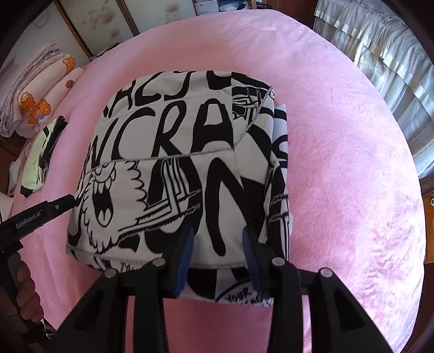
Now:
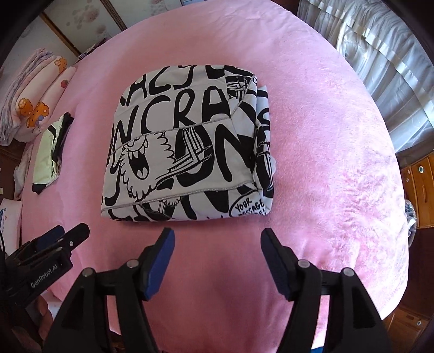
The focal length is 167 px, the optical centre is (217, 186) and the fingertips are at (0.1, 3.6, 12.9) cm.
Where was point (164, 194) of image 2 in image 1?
[127, 256]
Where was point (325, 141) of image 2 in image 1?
[356, 186]
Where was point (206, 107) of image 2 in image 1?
[199, 128]
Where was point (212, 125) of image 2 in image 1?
[204, 158]
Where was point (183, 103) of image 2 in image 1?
[169, 121]
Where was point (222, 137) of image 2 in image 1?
[217, 178]
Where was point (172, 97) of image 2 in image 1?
[158, 111]
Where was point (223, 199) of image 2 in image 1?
[209, 281]
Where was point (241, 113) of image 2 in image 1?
[250, 143]
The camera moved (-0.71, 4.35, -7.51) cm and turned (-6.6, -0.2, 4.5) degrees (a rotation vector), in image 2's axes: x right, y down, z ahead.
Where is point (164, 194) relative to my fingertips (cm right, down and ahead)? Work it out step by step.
Same point in image 1: (127, 256)
Lens distortion: too large to triangulate
Estimated depth ≈ 20.9 cm
Right of the camera ≈ -6.8 cm
Down from the camera ≈ 1.0 cm
From the fingertips = (right, down, depth) - fingertips = (-6.8, 1.0, 20.9) - (0.1, 3.6, 12.9) = (-6.9, -2.6, 8.0) cm
Would the fingertips close on that exact spot? no
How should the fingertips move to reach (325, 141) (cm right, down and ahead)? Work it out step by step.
Same point in image 1: (356, 186)
Lens distortion: too large to triangulate
Estimated depth ≈ 21.9 cm
Right of the camera ≈ 17.3 cm
Down from the camera ≈ -7.2 cm
From the fingertips = (right, down, depth) - fingertips = (17.3, -7.2, 21.9) - (0.1, 3.6, 12.9) = (17.2, -10.8, 9.0) cm
Would the fingertips close on that exact spot? no
